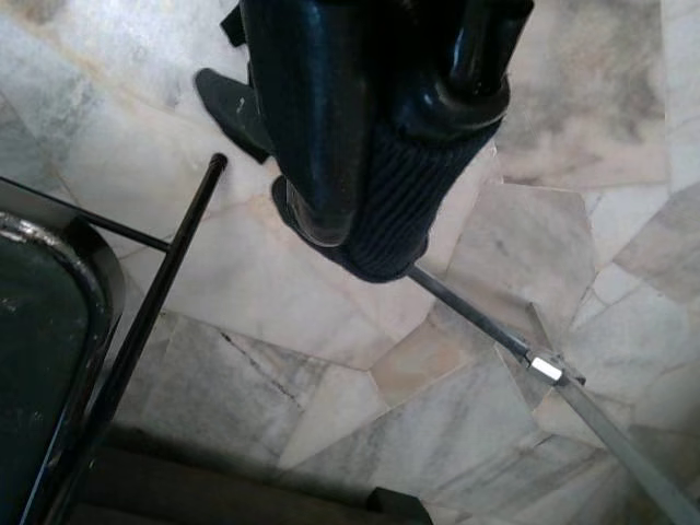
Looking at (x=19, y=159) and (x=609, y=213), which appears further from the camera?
(x=609, y=213)

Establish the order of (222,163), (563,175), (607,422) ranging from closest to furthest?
(607,422)
(222,163)
(563,175)

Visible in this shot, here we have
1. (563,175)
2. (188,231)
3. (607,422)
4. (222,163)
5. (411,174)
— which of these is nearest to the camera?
(411,174)

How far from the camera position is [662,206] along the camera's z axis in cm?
81.7

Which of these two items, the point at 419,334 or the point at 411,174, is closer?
the point at 411,174

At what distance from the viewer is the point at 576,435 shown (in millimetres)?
1009

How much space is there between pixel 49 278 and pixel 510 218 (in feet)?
2.245

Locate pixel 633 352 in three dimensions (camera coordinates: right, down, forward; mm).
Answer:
(608, 184, 941)

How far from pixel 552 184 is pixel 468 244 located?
177 mm

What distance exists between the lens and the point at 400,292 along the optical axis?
0.784 metres

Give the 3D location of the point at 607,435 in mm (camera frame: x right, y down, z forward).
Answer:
(233, 153, 397)

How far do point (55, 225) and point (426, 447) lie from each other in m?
0.852

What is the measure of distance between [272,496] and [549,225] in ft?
2.258

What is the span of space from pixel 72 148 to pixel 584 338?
0.972m

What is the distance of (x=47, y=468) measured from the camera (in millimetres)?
335

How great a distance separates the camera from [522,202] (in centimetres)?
75.9

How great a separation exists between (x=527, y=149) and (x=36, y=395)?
722 millimetres

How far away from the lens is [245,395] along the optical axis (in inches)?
31.81

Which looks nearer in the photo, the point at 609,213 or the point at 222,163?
the point at 222,163

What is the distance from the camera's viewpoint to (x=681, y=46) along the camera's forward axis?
0.706 meters

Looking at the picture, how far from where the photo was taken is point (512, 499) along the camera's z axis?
105.3 cm

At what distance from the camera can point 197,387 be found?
0.783 metres

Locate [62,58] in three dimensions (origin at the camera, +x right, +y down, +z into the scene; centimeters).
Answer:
(-37.7, -27.2, 56.5)
